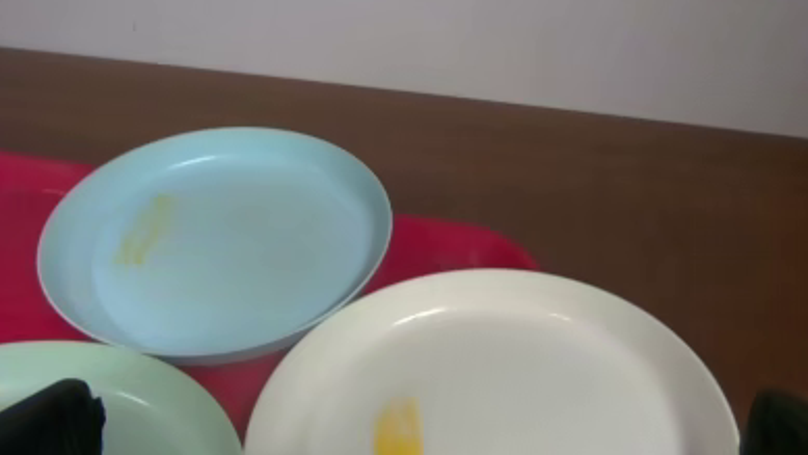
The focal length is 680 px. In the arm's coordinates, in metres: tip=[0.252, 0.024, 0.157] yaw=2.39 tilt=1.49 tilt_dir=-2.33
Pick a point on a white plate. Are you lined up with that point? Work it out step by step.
White plate: at (491, 412)
Spot straight below the gripper: below the image
Error right in the image ≈ 0.041 m
Error up in the image ≈ 0.134 m
Image right, in the arm's axes = (cos(yaw), sin(yaw)) = (cos(2.39), sin(2.39)) = (-0.731, 0.683)
Image up, in the arm's axes = (-sin(yaw), cos(yaw)) = (-0.683, -0.731)
Move = error right × image right + error up × image up = 0.041 × (-0.731, 0.683) + 0.134 × (-0.683, -0.731) = (-0.121, -0.070) m
Goal = tip + move = (0.252, 0.024) + (-0.121, -0.070) = (0.131, -0.046) m
Distance to move = √((-0.121)² + (-0.070)²) = 0.140 m
Lined up (within 0.02 m)? 0.140 ≥ 0.02, so no
